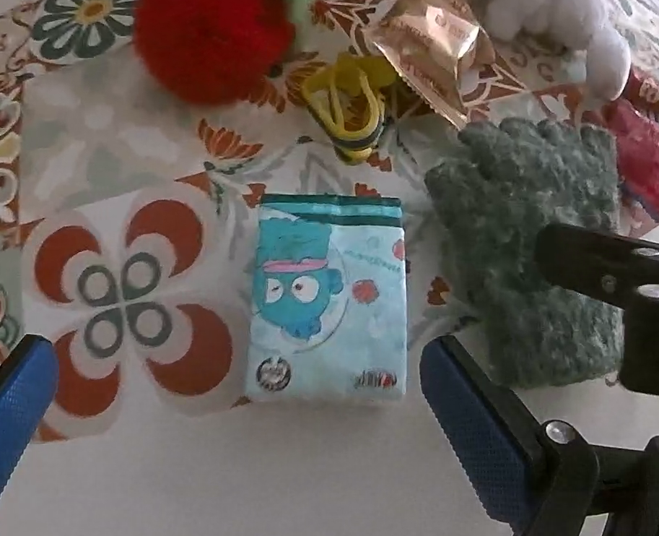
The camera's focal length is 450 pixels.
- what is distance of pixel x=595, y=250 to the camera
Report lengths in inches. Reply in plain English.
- Pixel x=595, y=250 sits about 4.3 inches away.
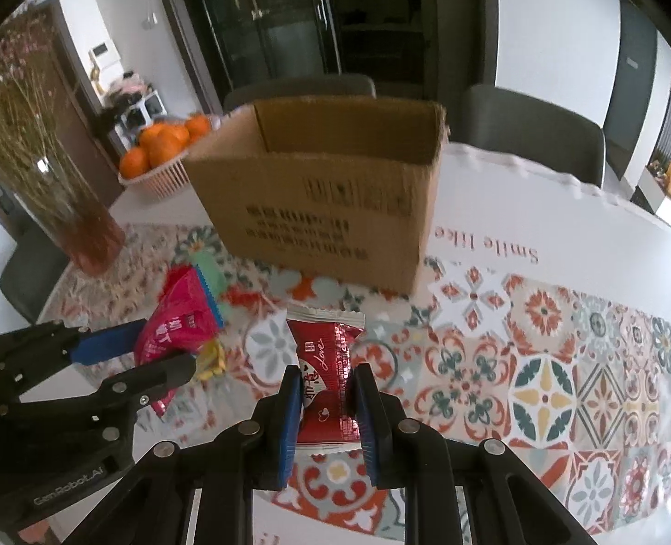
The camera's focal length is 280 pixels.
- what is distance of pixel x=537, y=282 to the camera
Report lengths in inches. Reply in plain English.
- Pixel x=537, y=282 sits about 11.1 inches away.
